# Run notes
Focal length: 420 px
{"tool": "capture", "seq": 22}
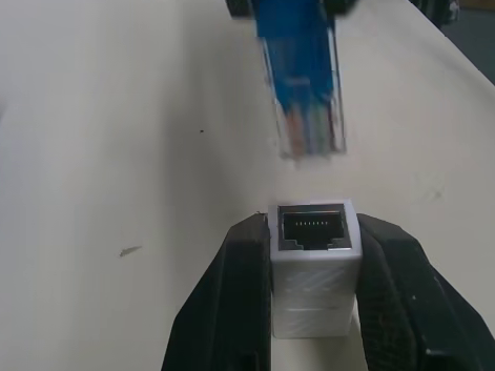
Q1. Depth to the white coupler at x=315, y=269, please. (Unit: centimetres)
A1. Roughly 8.5 centimetres

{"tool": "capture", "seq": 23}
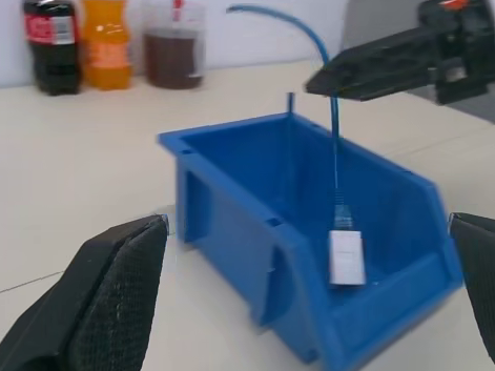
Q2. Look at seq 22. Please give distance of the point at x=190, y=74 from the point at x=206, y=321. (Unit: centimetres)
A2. Roughly 16.9 centimetres

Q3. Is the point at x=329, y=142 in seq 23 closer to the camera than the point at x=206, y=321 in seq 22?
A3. No

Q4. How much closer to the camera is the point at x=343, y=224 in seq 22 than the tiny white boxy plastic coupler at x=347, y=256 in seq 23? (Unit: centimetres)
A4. 17.5 centimetres

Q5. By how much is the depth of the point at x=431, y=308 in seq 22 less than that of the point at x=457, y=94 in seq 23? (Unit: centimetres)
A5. 18.2 centimetres

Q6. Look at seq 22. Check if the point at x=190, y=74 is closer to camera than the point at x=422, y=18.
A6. Yes

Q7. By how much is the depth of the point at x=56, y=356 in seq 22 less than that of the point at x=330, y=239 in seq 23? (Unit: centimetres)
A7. 16.2 centimetres

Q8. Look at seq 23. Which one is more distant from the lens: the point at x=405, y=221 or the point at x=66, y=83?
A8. The point at x=66, y=83

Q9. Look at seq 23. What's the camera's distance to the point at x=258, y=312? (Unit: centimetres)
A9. Roughly 24.2 centimetres

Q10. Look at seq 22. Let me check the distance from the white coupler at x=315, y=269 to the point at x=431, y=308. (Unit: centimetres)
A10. Roughly 2.8 centimetres

